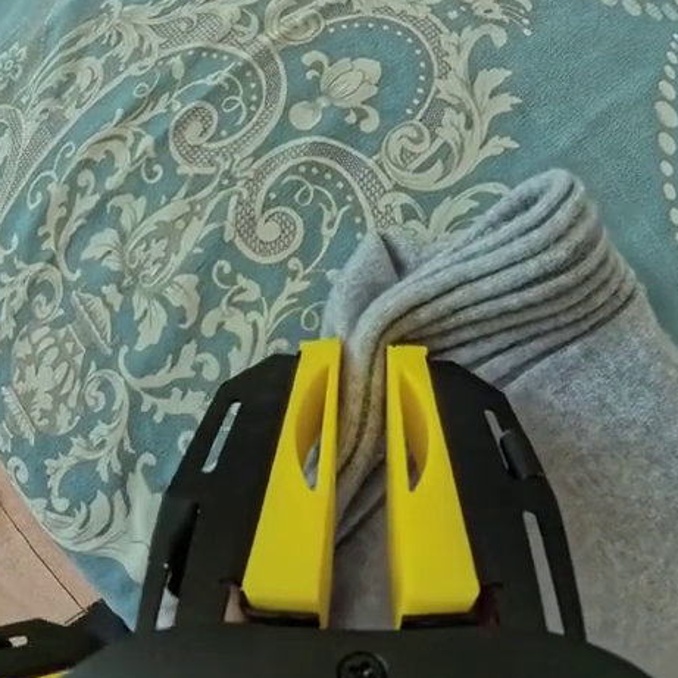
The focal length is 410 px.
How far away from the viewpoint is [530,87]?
211mm

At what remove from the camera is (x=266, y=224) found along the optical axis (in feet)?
0.75

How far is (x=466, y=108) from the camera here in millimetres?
216

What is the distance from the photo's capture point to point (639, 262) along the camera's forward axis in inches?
8.21

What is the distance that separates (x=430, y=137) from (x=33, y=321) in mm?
282

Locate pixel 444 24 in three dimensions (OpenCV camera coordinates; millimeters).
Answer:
(64, -201, 214)

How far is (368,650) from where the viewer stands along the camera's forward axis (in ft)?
0.15

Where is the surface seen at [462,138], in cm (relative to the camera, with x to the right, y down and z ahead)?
(7.0, -11.6, 21.6)

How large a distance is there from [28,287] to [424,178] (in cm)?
26.9

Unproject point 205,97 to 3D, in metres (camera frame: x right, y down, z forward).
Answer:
(-0.085, -0.151, 0.228)

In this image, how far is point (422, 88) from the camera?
0.714ft

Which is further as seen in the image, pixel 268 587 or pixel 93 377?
pixel 93 377

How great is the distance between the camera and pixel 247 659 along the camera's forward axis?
0.04m

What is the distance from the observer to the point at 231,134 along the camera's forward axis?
0.23 m

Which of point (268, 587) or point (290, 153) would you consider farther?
point (290, 153)

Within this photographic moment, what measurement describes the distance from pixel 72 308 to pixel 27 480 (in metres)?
0.13

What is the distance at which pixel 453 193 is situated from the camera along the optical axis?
0.22 metres

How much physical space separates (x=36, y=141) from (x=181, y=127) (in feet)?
0.41

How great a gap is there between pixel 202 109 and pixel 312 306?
0.472 feet

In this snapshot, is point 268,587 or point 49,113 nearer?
point 268,587

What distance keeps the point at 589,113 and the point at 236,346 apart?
260mm
